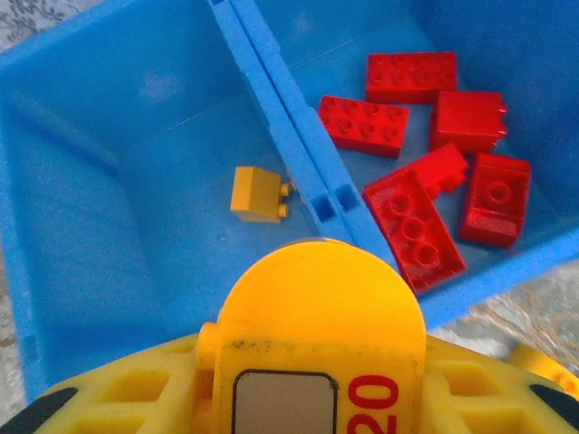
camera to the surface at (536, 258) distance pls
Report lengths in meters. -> 0.180 meters.
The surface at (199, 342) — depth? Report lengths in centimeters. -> Estimated at 7.2 centimeters.
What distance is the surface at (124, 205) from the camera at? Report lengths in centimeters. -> Close to 27.8 centimeters.
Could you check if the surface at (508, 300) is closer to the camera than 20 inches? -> Yes.
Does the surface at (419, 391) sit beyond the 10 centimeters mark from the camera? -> No.
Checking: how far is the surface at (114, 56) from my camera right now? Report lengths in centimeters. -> Looks like 22.2 centimeters.
